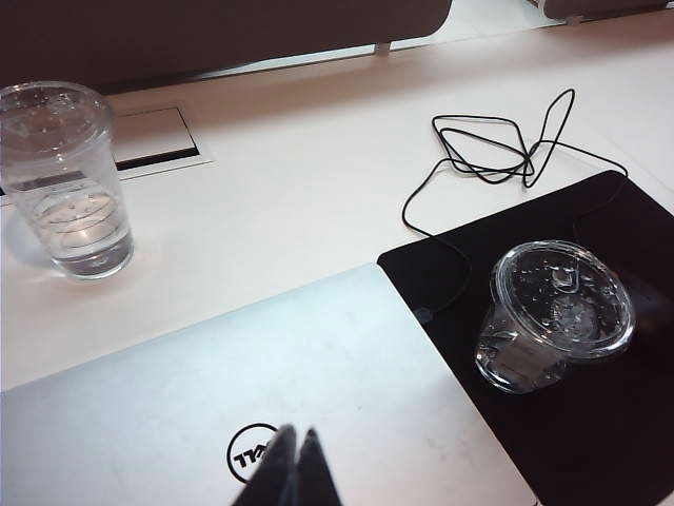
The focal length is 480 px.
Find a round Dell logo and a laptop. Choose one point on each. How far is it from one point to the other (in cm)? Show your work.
Round Dell logo: pixel (253, 455), depth: about 32.9 cm
Laptop: pixel (242, 391), depth: about 35.7 cm
Gap in the image plane: about 3.8 cm
Depth gap = 35.7 - 32.9 = 2.8 cm
Straight-line distance = sqrt(gap in the image plane^2 + depth gap^2) = sqrt(3.8^2 + 2.8^2) = 4.7 cm
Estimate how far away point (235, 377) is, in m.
0.363
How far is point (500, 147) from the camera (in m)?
0.621
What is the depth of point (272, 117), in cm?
60.5
